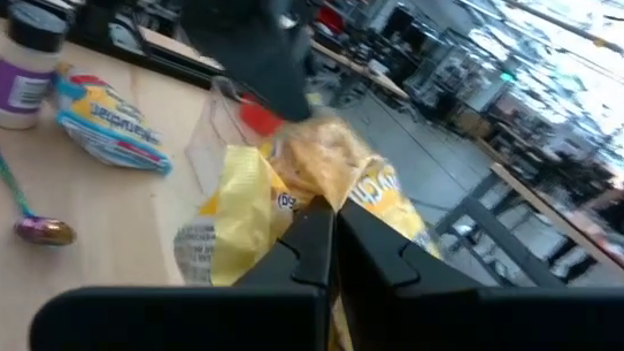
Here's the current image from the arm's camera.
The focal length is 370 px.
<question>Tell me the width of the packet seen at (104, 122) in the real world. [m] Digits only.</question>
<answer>0.061</answer>
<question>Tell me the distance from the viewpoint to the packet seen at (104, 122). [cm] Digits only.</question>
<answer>35.5</answer>
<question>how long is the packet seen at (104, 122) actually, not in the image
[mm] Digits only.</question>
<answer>146</answer>
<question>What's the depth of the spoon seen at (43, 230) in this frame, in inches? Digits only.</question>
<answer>10.9</answer>
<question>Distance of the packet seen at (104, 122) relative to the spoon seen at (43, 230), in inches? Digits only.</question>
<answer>4.6</answer>
